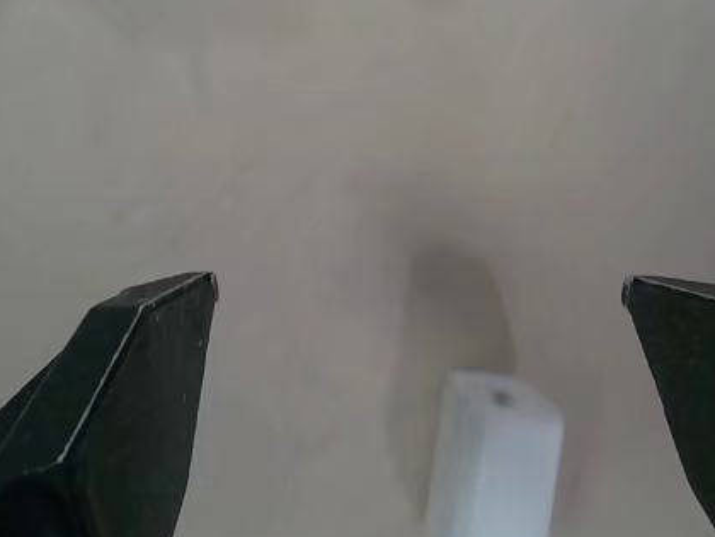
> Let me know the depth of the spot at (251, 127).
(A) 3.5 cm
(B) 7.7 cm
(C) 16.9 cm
(C)
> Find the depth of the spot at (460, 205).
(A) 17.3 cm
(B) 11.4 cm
(A)
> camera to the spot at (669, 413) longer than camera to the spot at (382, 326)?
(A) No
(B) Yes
(A)
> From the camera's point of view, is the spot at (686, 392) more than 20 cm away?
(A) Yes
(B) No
(B)
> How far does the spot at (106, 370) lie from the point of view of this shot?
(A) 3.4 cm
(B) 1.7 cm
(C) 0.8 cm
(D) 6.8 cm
(D)
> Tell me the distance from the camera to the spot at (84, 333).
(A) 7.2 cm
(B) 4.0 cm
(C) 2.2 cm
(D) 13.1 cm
(A)
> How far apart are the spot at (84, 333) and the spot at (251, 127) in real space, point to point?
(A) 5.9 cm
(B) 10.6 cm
(B)
